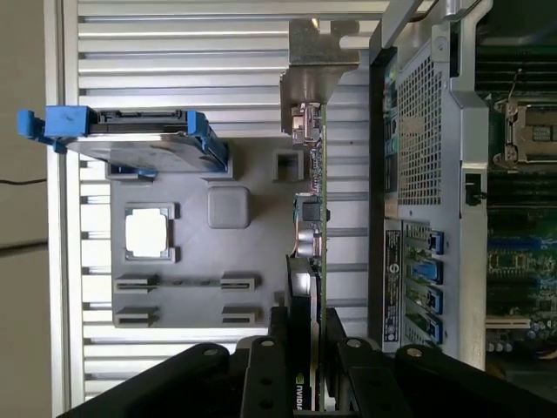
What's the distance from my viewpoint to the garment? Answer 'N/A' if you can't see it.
N/A
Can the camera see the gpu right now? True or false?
True.
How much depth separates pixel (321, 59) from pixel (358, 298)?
26 cm.
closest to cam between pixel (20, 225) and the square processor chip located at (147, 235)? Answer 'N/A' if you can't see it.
The square processor chip located at (147, 235).
